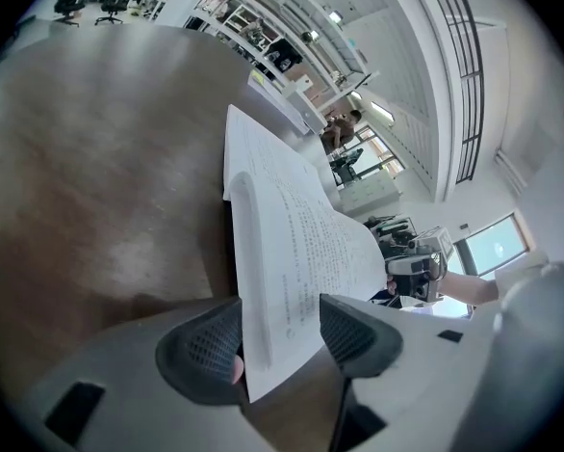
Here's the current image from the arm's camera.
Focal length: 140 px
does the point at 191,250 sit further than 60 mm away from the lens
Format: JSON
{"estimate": true}
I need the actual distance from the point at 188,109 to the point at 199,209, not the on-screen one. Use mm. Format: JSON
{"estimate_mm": 130}
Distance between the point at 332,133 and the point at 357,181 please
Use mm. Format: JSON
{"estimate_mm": 2985}
